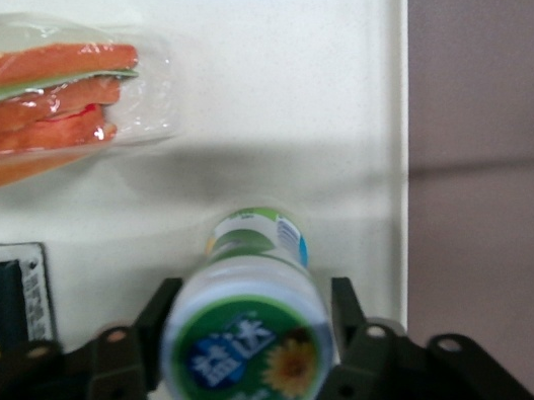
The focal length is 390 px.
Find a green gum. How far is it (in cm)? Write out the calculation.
Pixel: (249, 319)
Opposite edges: (173, 303), (322, 303)
Span in the image = 322 - 173 = 149 px
Actual span ≈ 4.6 cm
Depth = focal length * actual span / span in the image = 390 * 4.6 / 149 = 12.0 cm
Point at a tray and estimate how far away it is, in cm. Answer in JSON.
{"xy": [290, 46], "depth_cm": 18.6}
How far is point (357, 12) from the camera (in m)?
0.18
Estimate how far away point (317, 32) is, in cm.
18.6
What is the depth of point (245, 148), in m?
0.19
